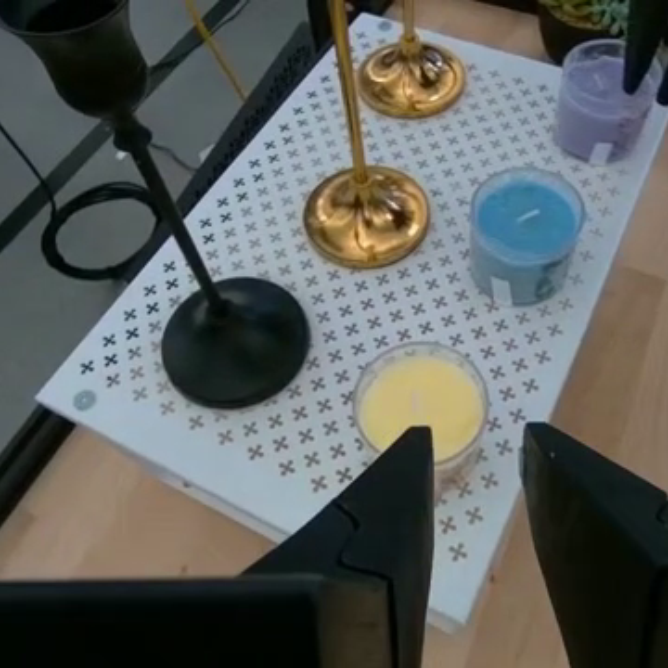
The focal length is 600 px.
<question>Were both items moved onto the same ray from the camera without changing their distances, which would be the occluder, the yellow candle or the brass candlestick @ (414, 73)?</question>
<answer>The yellow candle.</answer>
<question>If the photo is trimmed a little at a time from the top, which of the yellow candle or the brass candlestick gets cut off first?</question>
<answer>The brass candlestick.</answer>
<question>Which of the brass candlestick or the yellow candle has the larger y coordinate if y increases upward in the image?</question>
<answer>The brass candlestick.</answer>
